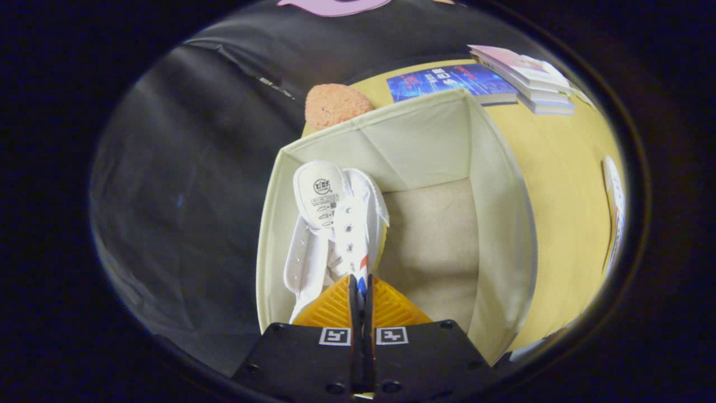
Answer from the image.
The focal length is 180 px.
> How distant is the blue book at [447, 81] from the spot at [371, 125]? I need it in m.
About 0.298 m.
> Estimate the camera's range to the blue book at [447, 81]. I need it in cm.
About 25.1 cm.
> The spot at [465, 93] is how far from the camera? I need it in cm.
About 8.5 cm.
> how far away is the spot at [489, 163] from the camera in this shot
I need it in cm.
About 10.3 cm.
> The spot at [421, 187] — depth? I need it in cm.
About 25.0 cm.
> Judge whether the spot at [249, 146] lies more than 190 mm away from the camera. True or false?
True.
